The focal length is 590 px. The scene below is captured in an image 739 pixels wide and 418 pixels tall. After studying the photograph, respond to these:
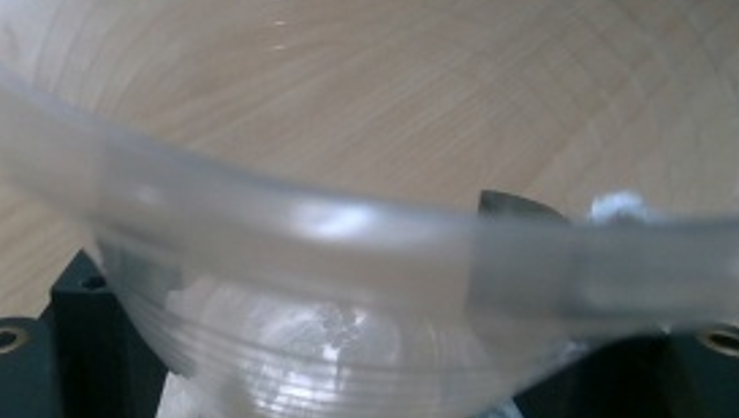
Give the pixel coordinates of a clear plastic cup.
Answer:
[313,367]

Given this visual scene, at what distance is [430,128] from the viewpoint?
194 mm

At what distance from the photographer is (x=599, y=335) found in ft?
0.281

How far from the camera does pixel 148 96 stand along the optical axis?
184 mm

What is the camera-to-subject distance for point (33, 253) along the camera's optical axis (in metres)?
0.146

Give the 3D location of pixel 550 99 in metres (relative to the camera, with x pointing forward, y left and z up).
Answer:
(0.210, -0.060, 0.037)

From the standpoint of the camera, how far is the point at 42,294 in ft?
0.461

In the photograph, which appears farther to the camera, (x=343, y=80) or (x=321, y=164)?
(x=343, y=80)

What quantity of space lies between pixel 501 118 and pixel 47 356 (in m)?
0.166

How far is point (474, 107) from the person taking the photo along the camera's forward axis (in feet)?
0.664

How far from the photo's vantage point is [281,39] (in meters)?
0.208

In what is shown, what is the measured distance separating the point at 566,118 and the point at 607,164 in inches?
0.82

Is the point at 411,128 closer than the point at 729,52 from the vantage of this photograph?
Yes

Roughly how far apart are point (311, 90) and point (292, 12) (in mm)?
40

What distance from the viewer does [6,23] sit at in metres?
0.194

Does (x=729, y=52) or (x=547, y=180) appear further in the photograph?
(x=729, y=52)

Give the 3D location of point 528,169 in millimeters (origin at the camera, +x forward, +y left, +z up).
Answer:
(190, -48, 12)

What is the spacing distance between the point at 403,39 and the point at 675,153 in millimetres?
96
